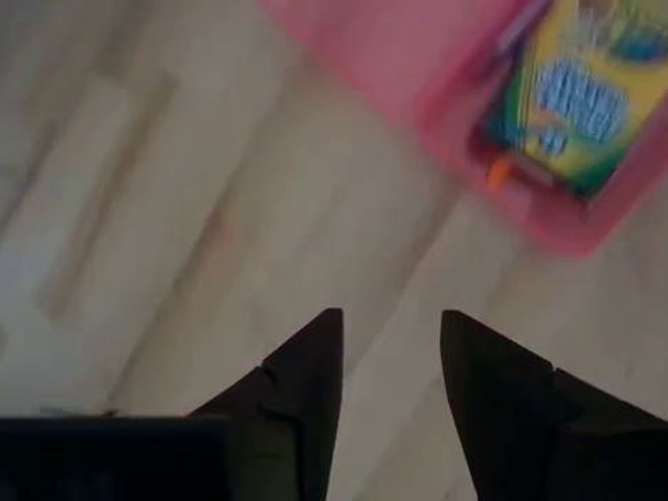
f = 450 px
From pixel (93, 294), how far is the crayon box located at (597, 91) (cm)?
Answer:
about 35.8 centimeters
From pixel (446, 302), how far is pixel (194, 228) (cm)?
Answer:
about 18.2 centimeters
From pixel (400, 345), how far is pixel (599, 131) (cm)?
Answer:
about 17.1 centimeters
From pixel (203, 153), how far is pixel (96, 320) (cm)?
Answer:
about 14.9 centimeters
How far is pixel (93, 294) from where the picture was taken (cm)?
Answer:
about 34.3 centimeters
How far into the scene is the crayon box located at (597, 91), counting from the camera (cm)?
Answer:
about 23.3 centimeters
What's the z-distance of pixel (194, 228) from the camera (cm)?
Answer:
about 32.5 centimeters
